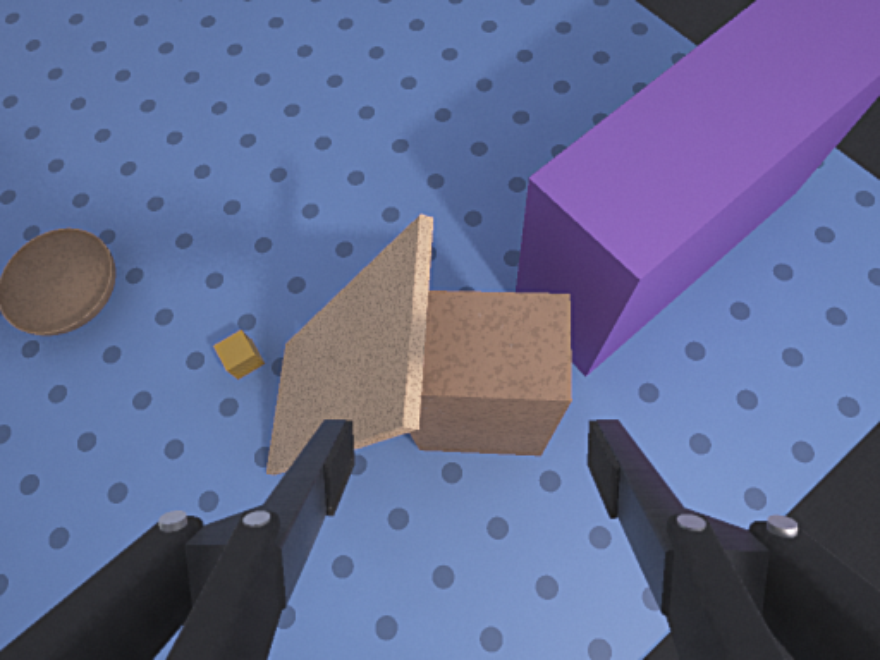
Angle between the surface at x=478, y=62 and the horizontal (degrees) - 0°
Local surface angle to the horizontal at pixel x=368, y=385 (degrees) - 58°
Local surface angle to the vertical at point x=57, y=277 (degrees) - 90°
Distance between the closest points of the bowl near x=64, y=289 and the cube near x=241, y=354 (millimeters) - 93mm
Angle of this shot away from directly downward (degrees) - 21°
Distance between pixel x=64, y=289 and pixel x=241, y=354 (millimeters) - 162mm
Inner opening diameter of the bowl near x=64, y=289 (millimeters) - 82mm
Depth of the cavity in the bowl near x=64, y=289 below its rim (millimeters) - 17mm
